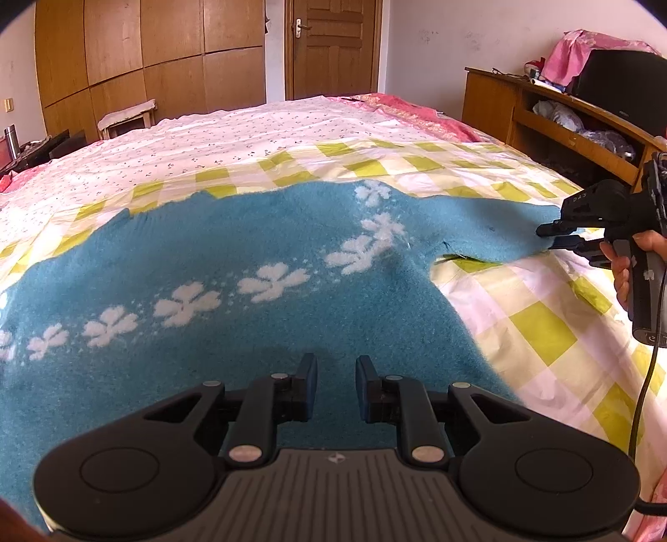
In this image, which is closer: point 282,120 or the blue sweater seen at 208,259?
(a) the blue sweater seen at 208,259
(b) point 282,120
(a) the blue sweater seen at 208,259
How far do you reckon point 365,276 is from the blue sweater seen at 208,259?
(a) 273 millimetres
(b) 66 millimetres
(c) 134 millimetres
(c) 134 millimetres
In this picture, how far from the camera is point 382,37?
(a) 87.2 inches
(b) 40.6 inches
(a) 87.2 inches
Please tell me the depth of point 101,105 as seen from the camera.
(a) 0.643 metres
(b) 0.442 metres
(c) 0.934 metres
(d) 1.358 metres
(d) 1.358 metres
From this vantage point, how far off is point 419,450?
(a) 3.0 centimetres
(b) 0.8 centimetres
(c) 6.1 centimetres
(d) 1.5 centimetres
(c) 6.1 centimetres
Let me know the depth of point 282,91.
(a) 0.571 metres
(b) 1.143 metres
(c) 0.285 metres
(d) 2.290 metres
(d) 2.290 metres
